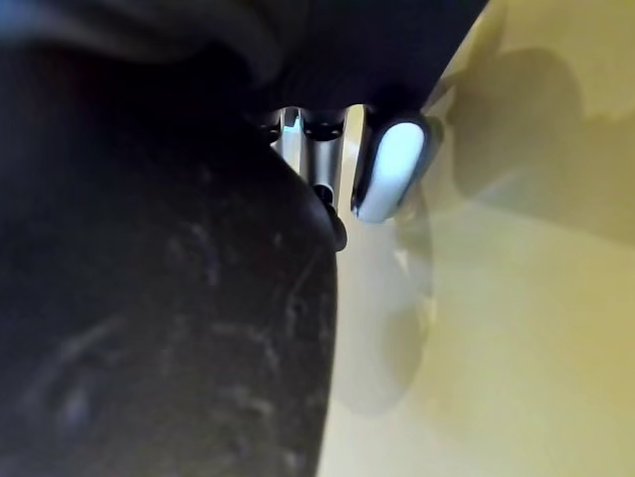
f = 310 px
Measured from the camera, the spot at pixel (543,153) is 107mm away.
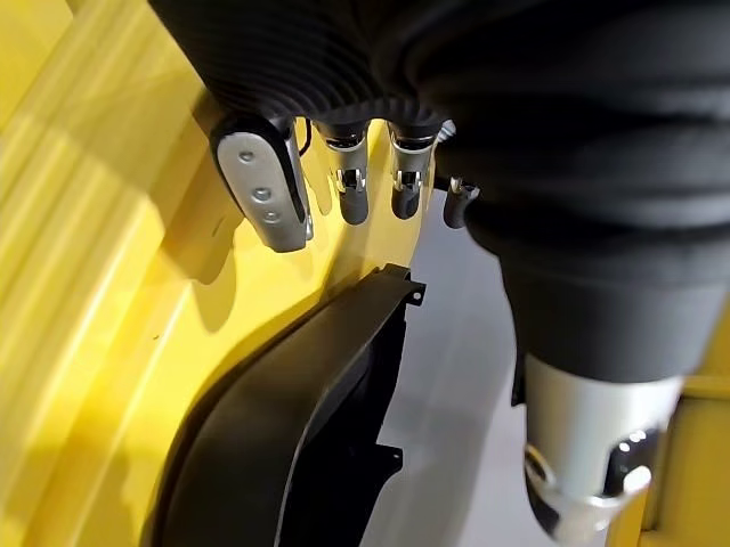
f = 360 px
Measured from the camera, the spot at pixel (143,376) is 135mm away.
